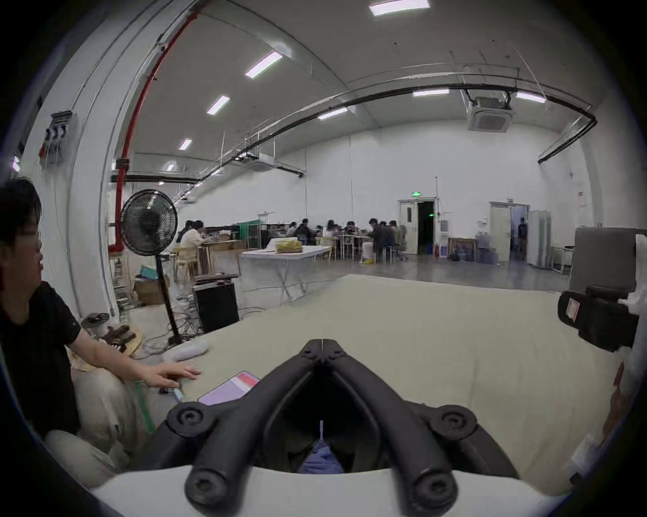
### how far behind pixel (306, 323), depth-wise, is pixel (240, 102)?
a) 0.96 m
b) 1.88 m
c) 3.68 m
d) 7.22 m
c

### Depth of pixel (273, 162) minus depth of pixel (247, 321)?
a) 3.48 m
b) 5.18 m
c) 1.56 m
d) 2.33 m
b

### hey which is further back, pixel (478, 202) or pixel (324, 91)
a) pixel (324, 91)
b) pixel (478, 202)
b

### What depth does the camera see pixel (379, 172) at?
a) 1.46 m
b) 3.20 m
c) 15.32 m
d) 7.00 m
d

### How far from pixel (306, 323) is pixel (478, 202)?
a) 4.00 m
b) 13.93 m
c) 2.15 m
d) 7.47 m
d

